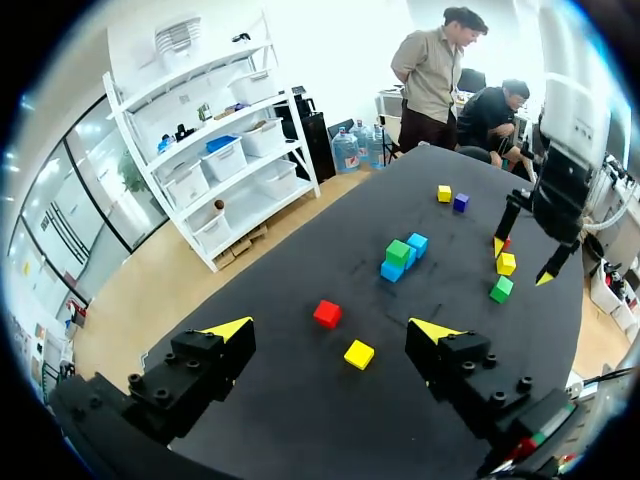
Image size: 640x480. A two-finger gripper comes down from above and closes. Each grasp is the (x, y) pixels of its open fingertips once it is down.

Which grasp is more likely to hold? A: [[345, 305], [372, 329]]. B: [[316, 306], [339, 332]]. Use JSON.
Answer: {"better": "B", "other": "slips"}

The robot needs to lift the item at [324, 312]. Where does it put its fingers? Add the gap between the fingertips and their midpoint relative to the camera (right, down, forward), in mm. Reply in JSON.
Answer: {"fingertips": [[322, 297], [336, 338]], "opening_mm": 78, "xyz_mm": [-1, 116, 322]}

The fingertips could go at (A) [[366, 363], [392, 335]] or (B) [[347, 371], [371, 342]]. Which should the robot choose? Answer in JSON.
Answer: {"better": "B", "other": "finger_hits_object"}

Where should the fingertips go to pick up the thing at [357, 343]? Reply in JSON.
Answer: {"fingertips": [[345, 348], [376, 366]]}

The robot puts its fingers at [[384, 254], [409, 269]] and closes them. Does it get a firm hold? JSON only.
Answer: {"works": true}

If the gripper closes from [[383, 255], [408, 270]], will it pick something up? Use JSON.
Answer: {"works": true}

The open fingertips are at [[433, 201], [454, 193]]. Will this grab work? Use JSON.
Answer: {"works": true}

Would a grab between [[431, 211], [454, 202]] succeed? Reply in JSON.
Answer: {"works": false, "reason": "misses"}

